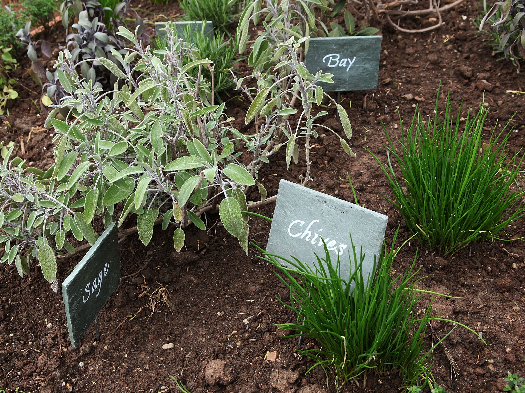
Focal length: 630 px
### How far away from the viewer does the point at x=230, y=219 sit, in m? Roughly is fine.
0.69

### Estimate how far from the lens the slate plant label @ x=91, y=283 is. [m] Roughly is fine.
0.70

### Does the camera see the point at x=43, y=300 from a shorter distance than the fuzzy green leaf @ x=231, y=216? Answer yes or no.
no

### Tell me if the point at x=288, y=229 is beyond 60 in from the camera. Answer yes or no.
no

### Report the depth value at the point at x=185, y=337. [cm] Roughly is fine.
77

